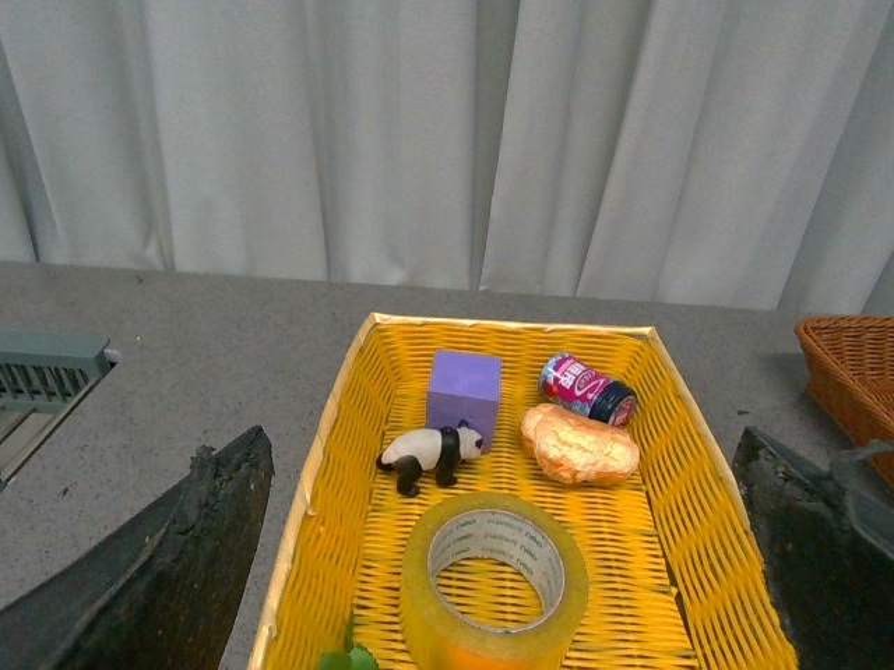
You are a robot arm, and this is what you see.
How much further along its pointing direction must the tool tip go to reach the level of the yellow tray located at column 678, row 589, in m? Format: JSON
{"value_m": 0.167}

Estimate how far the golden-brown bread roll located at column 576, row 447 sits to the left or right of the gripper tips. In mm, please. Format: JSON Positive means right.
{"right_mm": 89}

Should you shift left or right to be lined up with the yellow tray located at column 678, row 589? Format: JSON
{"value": "right"}

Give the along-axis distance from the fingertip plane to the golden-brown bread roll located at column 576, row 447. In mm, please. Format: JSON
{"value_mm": 249}

